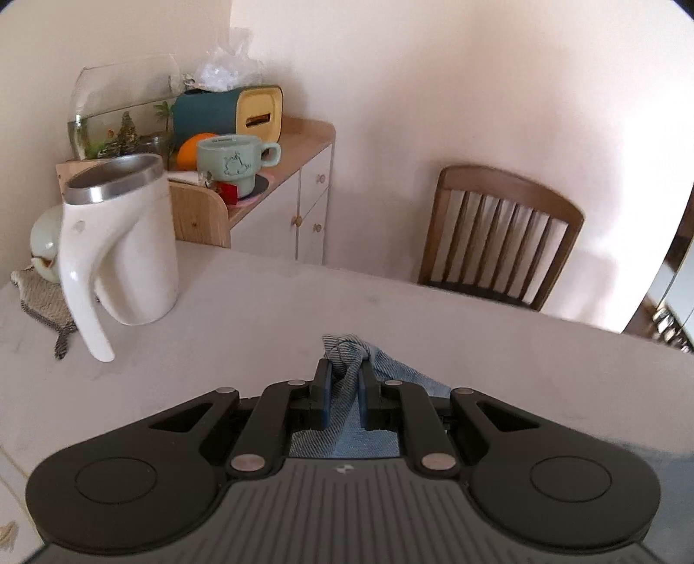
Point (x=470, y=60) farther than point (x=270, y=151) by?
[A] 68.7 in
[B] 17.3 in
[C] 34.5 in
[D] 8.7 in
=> [D]
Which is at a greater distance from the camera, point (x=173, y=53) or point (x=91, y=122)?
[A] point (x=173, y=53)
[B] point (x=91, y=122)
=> [A]
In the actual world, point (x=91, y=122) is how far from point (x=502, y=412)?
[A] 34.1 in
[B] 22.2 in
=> [B]
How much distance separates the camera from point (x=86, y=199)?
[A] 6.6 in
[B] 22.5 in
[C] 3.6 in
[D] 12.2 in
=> [A]
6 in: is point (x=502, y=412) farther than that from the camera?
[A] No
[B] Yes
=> [A]
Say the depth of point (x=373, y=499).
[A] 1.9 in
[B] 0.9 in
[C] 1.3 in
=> [A]
